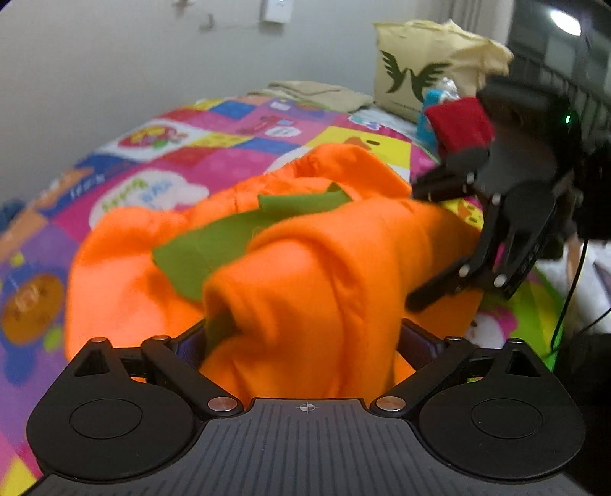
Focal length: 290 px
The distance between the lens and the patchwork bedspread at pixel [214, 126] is 53 centimetres.
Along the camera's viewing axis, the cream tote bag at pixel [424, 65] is 70 centimetres out.
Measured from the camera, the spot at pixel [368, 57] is 133 centimetres away.
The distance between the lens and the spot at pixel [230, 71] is 87 centimetres.
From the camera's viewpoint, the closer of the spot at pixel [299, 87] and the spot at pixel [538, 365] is the spot at pixel [538, 365].
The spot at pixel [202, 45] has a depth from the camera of 73 centimetres.
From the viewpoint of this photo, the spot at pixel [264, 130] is 53 centimetres away.
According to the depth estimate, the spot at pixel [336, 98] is 77 centimetres from the camera.
